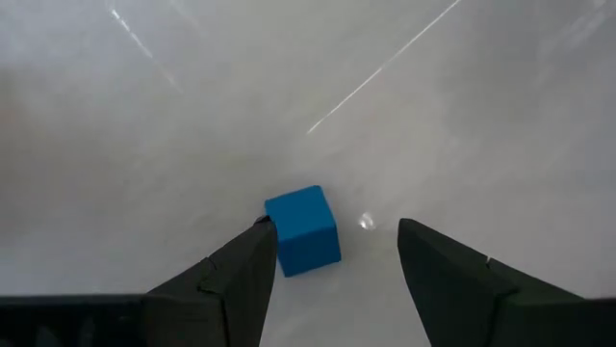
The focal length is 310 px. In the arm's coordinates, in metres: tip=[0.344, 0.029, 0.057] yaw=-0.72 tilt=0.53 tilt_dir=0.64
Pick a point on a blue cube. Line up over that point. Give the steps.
Blue cube: pixel (303, 229)
Spot straight below the gripper: (324, 230)
Error right in the picture ≈ -0.009 m
Error up in the picture ≈ 0.000 m
Picture right, in the arm's axes = (cos(yaw), sin(yaw)) = (cos(-0.72), sin(-0.72)) = (0.752, -0.659)
Picture up, in the arm's axes = (-sin(yaw), cos(yaw)) = (0.659, 0.752)
Move = error right × picture right + error up × picture up = -0.009 × (0.752, -0.659) + 0.000 × (0.659, 0.752) = (-0.007, 0.006) m
New position = tip + move = (0.344, 0.029) + (-0.007, 0.006) = (0.337, 0.035) m
Distance to move = √((-0.007)² + 0.006²) = 0.009 m
Lined up already (within 0.02 m)? 0.009 < 0.02, so yes
